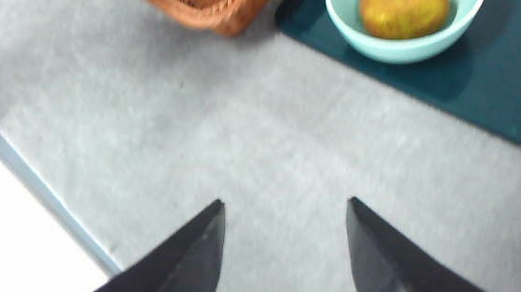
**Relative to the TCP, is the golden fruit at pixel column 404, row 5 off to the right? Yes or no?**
Yes

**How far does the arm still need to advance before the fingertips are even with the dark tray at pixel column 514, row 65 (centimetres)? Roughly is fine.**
22 centimetres

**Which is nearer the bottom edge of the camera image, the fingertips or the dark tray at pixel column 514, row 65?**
The fingertips

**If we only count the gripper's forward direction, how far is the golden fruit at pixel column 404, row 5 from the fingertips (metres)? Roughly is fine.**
0.23 metres

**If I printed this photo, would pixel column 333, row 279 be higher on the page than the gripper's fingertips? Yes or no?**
No

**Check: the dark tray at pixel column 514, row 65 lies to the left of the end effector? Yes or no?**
No

